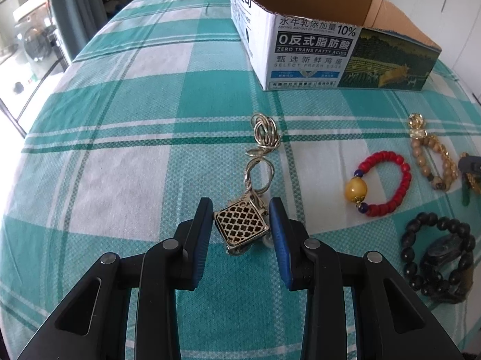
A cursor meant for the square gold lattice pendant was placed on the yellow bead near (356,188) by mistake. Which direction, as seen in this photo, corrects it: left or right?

left

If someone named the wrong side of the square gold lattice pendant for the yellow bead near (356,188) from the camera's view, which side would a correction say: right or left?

right

